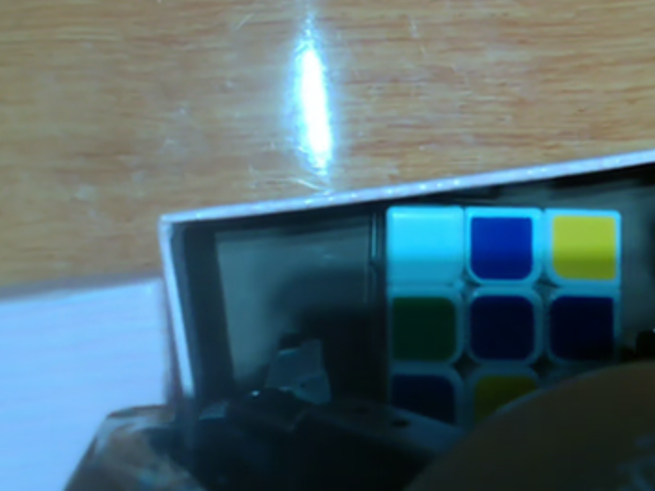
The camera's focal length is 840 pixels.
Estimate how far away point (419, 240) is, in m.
0.196
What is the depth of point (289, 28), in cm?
25.7
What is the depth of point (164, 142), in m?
0.255
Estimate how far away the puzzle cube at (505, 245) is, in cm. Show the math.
Physical size ≈ 1.7 cm
Edge pixels: (467, 245), (542, 245)
Size in pixels = 542 − 467 = 75 px
Distance = focal length × physical size ÷ size in pixels = 840 × 1.7 ÷ 75 = 19.0 cm
